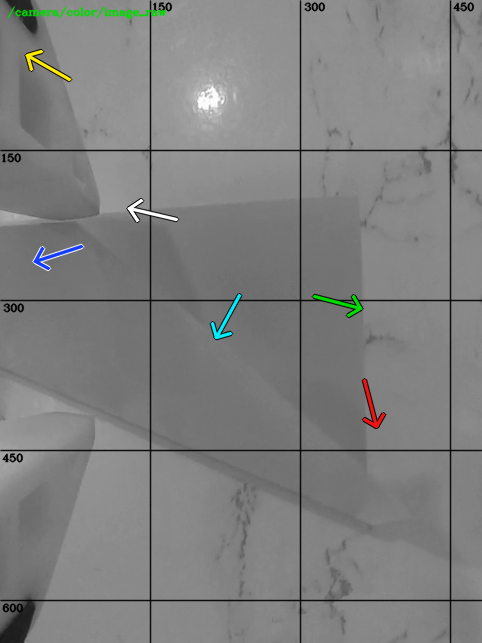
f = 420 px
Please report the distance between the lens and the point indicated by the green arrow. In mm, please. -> 109 millimetres
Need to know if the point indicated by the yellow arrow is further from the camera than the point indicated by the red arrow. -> no
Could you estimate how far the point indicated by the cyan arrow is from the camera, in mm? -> 112 millimetres
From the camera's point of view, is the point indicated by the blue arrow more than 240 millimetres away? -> no
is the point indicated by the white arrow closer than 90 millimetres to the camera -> no
